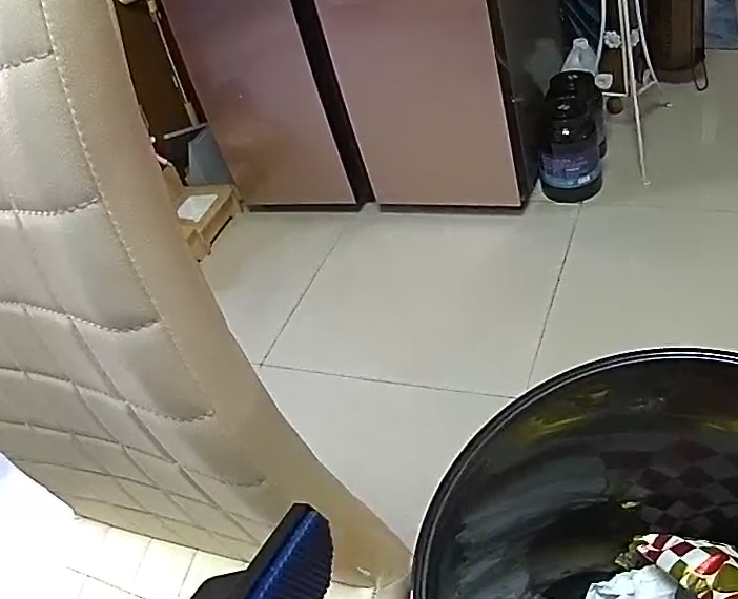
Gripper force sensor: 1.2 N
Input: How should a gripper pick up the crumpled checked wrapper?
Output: Pinch a loose fold and lift gently.
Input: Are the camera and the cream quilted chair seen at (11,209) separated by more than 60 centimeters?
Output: no
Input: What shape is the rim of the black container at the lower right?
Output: The rim is round.
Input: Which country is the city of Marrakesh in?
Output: Morocco
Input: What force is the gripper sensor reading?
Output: 1.2 N
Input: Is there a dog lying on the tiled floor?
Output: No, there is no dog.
